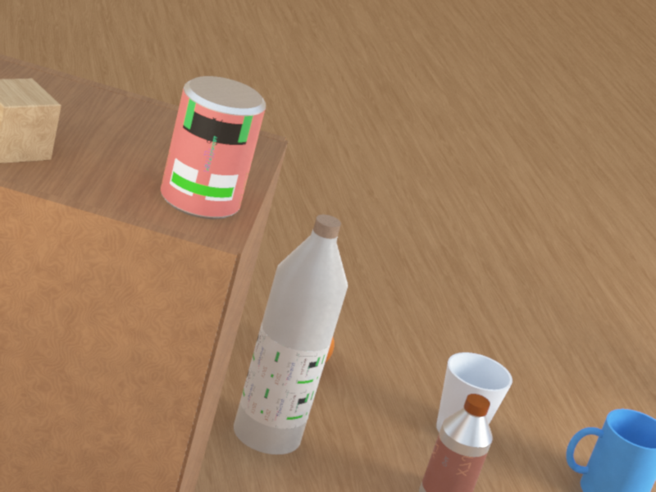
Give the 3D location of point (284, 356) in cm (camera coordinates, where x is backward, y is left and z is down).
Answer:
(-175.8, 5.3, 13.3)

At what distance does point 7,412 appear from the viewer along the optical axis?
1.361 meters

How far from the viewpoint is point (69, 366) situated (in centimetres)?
133.1

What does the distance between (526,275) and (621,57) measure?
143.1 cm

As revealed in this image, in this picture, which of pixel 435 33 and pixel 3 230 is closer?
pixel 3 230

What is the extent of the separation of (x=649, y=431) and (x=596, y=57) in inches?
74.48

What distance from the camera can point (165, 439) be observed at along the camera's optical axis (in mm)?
1352

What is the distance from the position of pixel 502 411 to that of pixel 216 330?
33.36 inches

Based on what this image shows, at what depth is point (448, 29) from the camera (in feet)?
11.665

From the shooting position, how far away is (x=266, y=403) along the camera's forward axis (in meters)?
1.791

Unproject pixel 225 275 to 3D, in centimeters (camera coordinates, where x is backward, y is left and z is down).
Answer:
(-127.1, 9.0, 2.6)

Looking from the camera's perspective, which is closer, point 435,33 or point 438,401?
point 438,401

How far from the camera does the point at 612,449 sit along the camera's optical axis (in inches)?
73.95

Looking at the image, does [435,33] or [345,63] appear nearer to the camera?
[345,63]

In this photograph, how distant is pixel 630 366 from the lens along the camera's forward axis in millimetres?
2271

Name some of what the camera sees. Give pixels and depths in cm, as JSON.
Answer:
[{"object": "cup", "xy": [472, 380], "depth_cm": 198.4}]

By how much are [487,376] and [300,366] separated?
0.328m

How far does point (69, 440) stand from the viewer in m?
1.366
